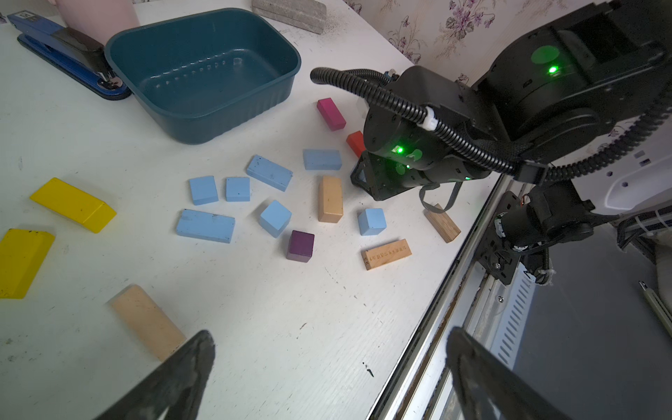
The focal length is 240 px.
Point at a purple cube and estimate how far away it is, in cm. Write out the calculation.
Position in the image: (299, 251)
Endpoints: (298, 261), (303, 232)
Size in the image = √((303 - 298)² + (261 - 232)²) = 29 px
Actual size ≈ 3.6 cm
Distance = focal length · actual size / size in the image = 240 · 3.6 / 29 = 29.8 cm
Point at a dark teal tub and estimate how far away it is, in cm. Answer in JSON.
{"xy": [208, 67], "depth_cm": 40.4}
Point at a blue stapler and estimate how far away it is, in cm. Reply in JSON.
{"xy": [66, 47], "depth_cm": 29.6}
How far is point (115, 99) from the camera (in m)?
0.335
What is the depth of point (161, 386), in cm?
6.6
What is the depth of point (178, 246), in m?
0.284
